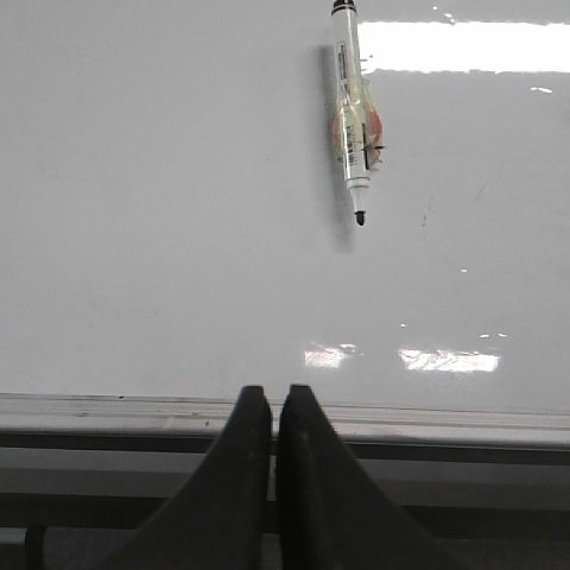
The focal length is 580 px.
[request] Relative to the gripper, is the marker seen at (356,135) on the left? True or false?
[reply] false
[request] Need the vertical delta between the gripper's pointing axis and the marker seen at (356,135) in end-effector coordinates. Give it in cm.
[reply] 2.2 cm up
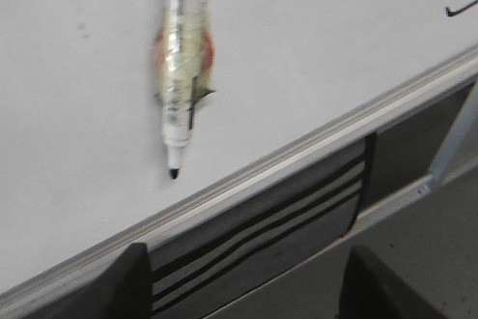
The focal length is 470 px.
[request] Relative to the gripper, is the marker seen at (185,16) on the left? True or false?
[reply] true
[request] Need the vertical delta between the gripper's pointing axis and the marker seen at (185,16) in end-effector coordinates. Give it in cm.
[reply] 4.9 cm up
